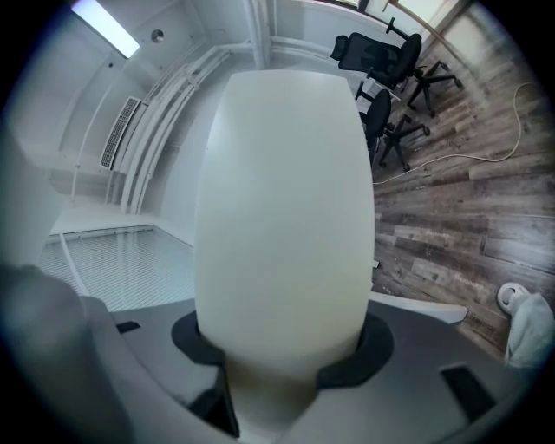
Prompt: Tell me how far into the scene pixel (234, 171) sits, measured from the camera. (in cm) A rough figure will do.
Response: approximately 7 centimeters

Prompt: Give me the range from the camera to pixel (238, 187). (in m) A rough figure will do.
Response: approximately 0.06 meters

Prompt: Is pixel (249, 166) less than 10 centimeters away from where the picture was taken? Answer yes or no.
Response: yes

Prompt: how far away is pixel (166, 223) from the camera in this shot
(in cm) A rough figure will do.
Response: approximately 150 centimeters

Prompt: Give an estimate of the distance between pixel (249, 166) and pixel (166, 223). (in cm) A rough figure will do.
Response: approximately 212 centimeters

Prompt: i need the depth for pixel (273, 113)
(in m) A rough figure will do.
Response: approximately 0.07 meters

